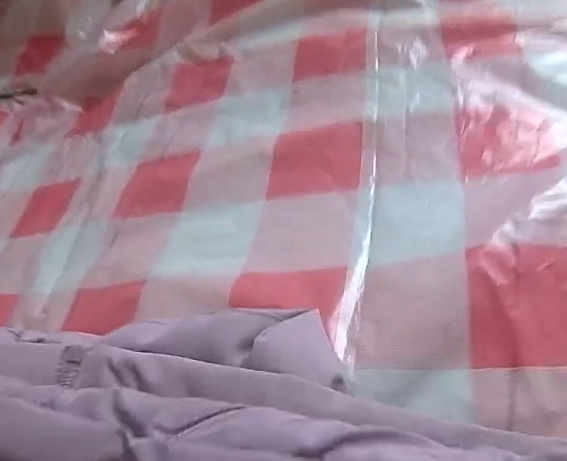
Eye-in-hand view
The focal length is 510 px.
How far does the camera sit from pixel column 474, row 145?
26.7 centimetres
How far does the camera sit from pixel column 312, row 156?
30.2 centimetres
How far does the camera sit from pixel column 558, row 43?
32.1 centimetres
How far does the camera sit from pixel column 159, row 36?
50.8 centimetres
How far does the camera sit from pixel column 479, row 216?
23.1 centimetres
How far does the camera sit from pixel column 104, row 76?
49.6 centimetres
